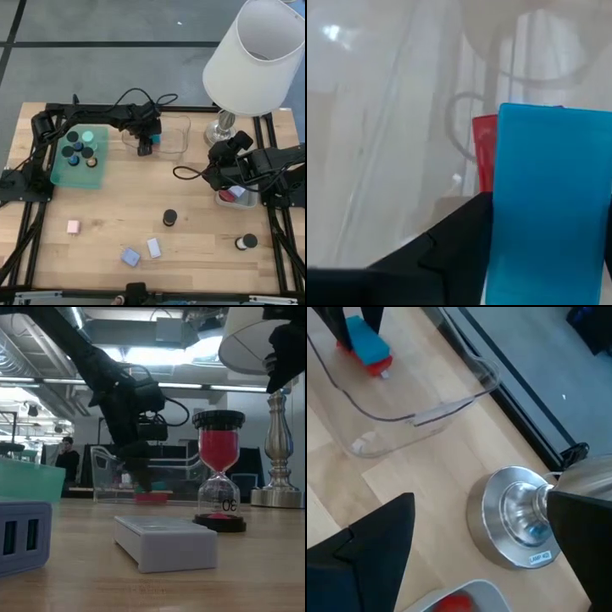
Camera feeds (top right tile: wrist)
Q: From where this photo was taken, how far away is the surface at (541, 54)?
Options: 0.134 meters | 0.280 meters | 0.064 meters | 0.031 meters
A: 0.134 meters
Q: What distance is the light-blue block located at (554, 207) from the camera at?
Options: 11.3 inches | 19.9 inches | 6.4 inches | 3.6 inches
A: 3.6 inches
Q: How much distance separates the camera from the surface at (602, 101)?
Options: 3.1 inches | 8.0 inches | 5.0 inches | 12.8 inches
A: 5.0 inches
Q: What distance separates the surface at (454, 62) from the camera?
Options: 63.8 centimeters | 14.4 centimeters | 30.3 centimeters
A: 14.4 centimeters
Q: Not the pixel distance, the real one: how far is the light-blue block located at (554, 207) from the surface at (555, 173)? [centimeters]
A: 1.0 centimeters.
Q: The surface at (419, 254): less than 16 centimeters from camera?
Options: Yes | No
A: Yes
